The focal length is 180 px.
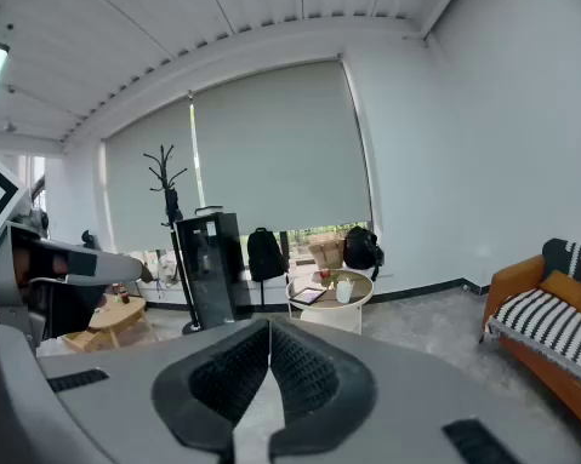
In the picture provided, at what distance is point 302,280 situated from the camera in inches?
57.86

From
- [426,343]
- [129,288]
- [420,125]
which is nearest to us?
[426,343]

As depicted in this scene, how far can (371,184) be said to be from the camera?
1.763 meters

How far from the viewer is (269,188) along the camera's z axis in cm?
187.9

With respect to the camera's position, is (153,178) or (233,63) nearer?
(233,63)

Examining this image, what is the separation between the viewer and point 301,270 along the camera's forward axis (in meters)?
1.877

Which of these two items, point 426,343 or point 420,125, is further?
point 420,125

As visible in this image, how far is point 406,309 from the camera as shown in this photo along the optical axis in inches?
61.72

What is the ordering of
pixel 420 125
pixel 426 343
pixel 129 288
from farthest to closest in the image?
1. pixel 129 288
2. pixel 420 125
3. pixel 426 343

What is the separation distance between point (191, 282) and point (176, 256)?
296mm

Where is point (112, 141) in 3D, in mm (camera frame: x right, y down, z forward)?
(-2679, -1393, 1865)

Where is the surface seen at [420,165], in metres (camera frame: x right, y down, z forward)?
(1.255, -0.625, 1.536)

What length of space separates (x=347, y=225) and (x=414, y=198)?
71.5cm

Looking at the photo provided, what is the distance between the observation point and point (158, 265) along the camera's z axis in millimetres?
1901

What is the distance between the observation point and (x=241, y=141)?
1824 millimetres

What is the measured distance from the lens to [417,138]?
1502 mm

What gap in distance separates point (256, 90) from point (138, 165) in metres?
1.812

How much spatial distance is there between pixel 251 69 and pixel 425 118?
192.9 centimetres

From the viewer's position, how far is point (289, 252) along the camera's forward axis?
1.982 meters

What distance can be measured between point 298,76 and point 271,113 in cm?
55.1

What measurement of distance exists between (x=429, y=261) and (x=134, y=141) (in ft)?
12.839

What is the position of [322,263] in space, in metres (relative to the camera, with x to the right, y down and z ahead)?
(0.310, 0.308, 1.784)
